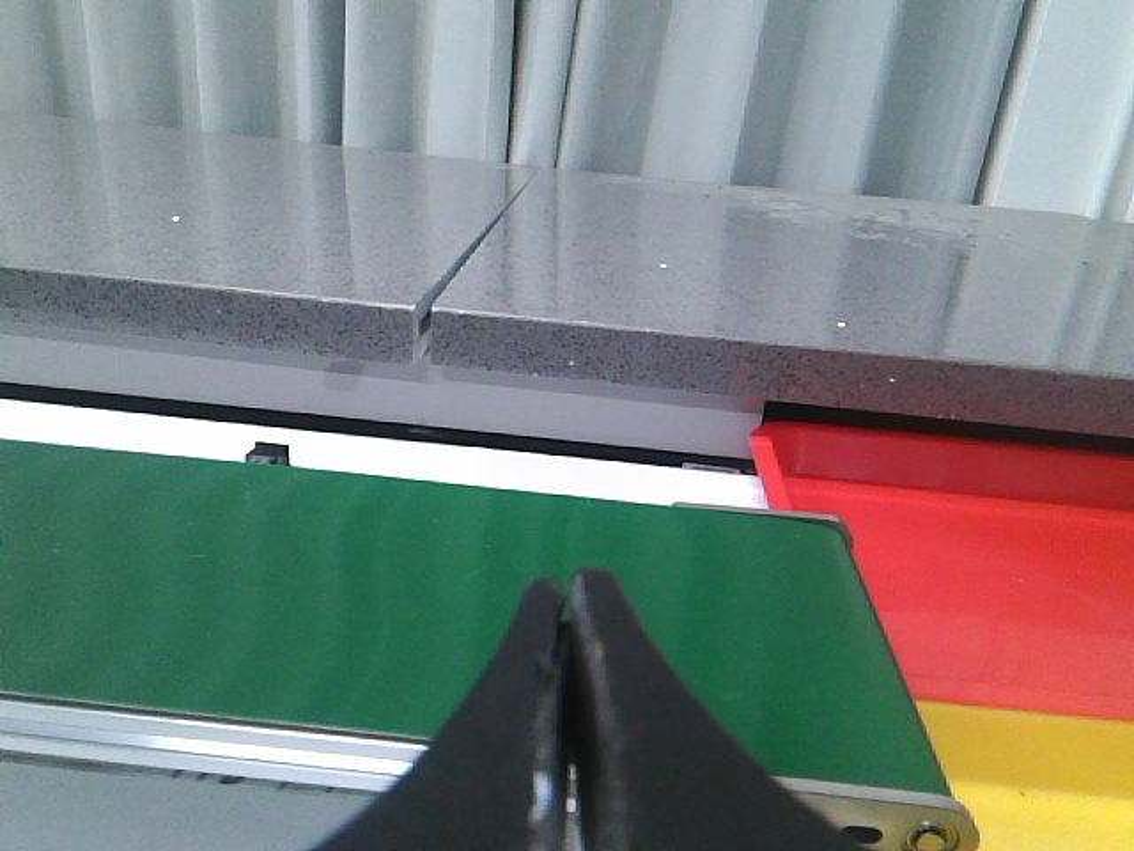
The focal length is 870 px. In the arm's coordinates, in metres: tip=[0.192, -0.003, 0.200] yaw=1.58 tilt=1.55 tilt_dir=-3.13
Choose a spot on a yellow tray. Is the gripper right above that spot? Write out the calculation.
Yellow tray: pixel (1046, 772)
Going straight down, the gripper lands: below the image
Offset right in the image: about 0.192 m
Offset up in the image: about 0.169 m
Image right, in the arm's axes = (cos(yaw), sin(yaw)) = (cos(1.58), sin(1.58)) = (-0.009, 1.000)
Image up, in the arm's axes = (-sin(yaw), cos(yaw)) = (-1.000, -0.009)
Move = offset right * image right + offset up * image up = 0.192 * (-0.009, 1.000) + 0.169 * (-1.000, -0.009) = (-0.171, 0.190) m
Target = tip + move = (0.192, -0.003) + (-0.171, 0.190) = (0.021, 0.187) m
Length of the move = sqrt((-0.171)^2 + 0.190^2) = 0.256 m
Lined up (within 0.02 m)? 0.256 >= 0.02, so no
